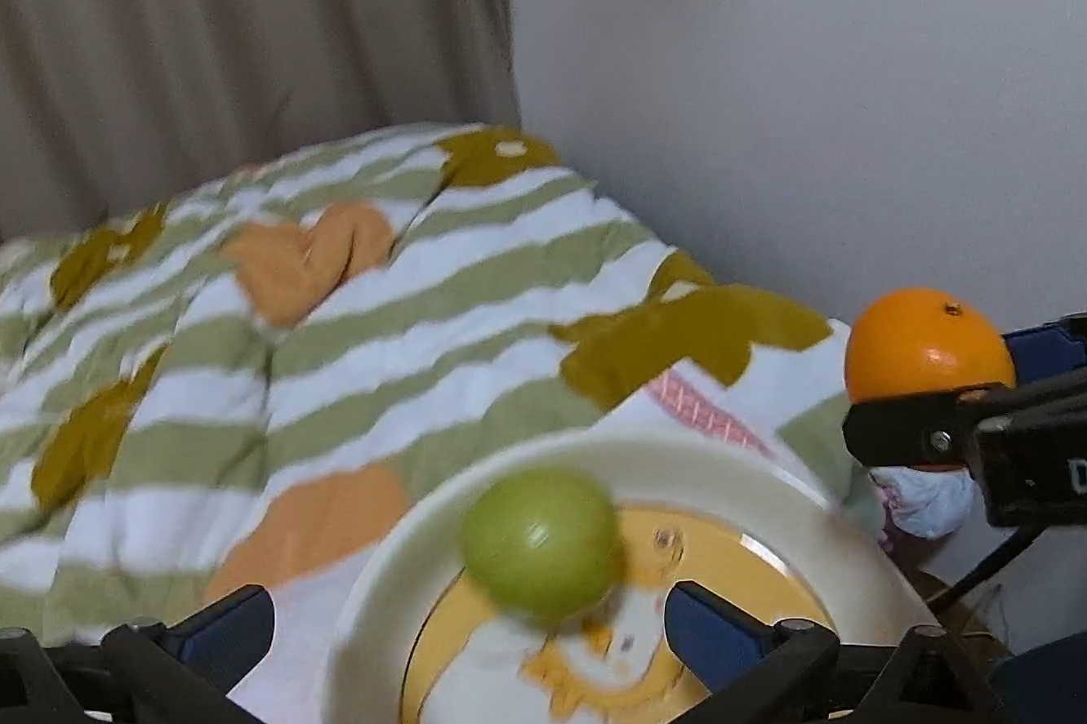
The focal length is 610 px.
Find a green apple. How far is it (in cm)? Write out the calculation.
Location: (540, 539)
Edges: (462, 557), (619, 535)
Span in the image = √((619 - 462)² + (557 - 535)²) = 159 px
True span ≈ 5.2 cm
Depth = focal length · true span / span in the image = 610 · 5.2 / 159 = 19.9 cm
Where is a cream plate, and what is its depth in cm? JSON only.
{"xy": [430, 672], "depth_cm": 20.5}
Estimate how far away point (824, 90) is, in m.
0.50
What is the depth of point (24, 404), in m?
0.62
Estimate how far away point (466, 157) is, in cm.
85.5
